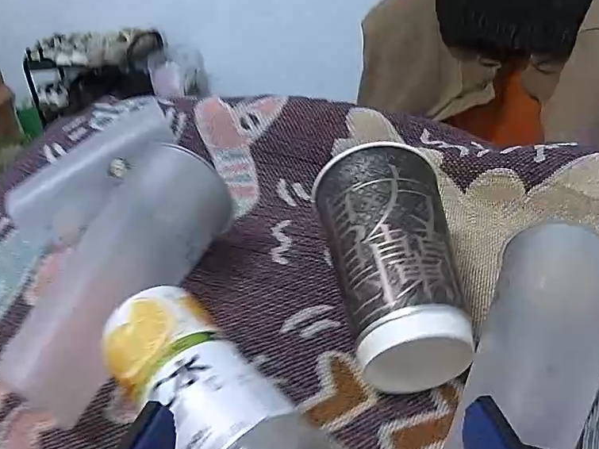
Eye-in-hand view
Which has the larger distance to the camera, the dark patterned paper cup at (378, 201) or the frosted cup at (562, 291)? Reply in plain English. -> That's the dark patterned paper cup.
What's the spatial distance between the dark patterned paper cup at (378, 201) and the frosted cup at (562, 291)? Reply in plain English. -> Looks like 11.4 cm.
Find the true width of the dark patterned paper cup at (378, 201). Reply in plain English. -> 6.4 cm wide.
